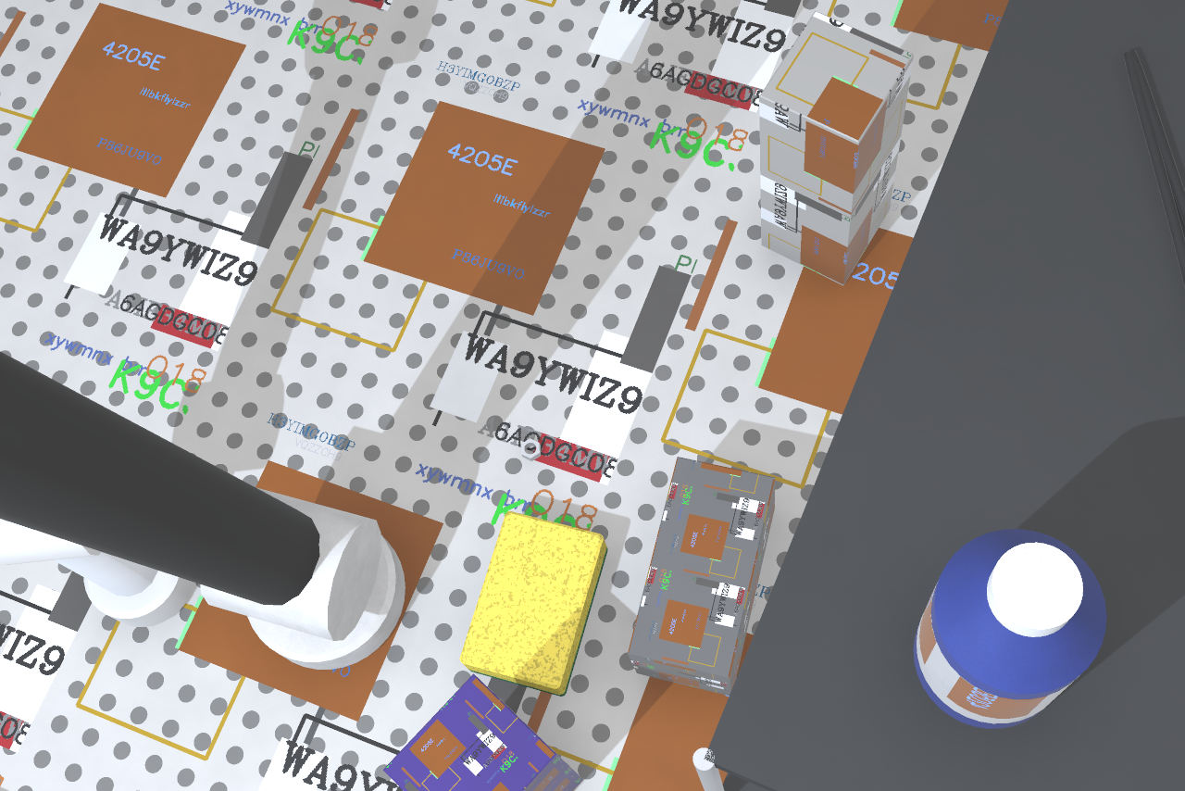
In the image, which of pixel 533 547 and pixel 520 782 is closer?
pixel 520 782

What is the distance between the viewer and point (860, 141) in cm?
86.9

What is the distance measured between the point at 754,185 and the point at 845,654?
1.752 ft

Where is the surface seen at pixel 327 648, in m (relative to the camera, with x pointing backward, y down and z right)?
(-0.965, 0.165, -0.173)

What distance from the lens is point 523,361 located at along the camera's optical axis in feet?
3.476

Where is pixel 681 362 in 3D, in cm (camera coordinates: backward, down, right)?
(-104.6, -2.3, 6.3)

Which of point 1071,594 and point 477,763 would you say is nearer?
point 1071,594

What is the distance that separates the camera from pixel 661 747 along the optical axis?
0.953 m

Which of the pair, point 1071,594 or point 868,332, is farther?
point 868,332

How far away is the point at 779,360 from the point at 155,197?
1.626ft

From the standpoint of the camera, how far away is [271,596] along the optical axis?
866 millimetres

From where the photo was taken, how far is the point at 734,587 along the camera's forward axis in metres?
0.913

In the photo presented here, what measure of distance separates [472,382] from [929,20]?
0.442 m

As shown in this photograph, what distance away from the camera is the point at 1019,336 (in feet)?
2.181

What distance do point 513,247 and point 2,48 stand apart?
472 millimetres

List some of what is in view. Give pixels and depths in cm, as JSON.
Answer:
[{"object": "box", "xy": [703, 576], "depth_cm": 91.8}, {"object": "sponge", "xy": [534, 603], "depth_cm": 96.3}]

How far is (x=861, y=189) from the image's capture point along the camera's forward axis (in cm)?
94.1

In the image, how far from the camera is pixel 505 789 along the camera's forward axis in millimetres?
827
